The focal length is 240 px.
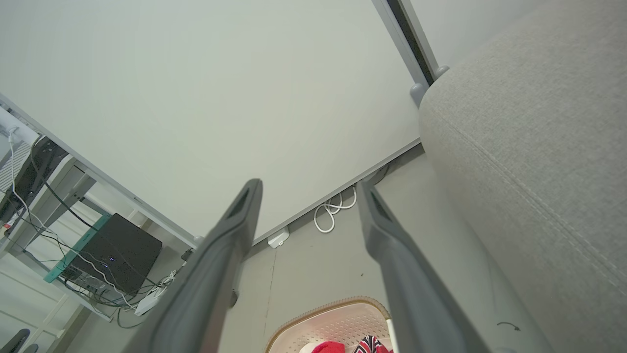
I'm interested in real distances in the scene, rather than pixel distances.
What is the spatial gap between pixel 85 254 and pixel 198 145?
57.09 inches

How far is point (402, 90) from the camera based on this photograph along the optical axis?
26.79 inches

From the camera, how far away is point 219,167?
2.581 feet

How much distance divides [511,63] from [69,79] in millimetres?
981

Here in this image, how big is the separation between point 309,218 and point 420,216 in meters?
0.446

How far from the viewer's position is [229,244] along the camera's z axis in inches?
2.84

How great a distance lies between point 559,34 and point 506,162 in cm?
19.0

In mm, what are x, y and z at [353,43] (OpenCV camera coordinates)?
(108, -339, 610)

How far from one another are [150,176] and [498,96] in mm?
928

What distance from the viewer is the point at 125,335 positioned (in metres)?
1.295

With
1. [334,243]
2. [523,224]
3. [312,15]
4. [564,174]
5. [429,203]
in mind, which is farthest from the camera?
[334,243]

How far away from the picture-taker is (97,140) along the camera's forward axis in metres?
0.719

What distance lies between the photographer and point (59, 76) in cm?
61.4

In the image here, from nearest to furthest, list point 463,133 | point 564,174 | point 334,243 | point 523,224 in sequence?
1. point 564,174
2. point 523,224
3. point 463,133
4. point 334,243

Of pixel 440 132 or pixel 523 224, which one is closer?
pixel 523 224

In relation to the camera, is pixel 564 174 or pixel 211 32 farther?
pixel 211 32

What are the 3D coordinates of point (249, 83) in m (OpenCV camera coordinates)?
(-0.170, -0.251, 0.651)

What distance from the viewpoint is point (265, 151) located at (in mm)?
764

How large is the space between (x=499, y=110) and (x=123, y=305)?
222.8cm

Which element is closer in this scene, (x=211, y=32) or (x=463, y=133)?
(x=463, y=133)

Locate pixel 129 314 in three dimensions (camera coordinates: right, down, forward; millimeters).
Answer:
(-1169, 899, 1480)

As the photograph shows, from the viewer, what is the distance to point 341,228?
821 millimetres

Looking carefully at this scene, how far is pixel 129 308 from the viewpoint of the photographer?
5.067 ft
